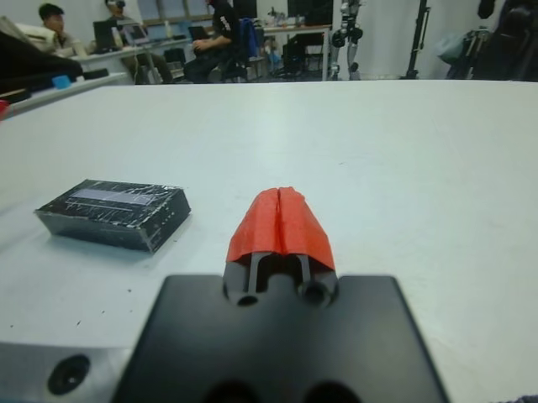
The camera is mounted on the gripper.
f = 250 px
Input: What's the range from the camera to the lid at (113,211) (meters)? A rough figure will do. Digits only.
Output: 0.20
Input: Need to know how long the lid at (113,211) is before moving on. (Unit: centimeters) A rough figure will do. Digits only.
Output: 12
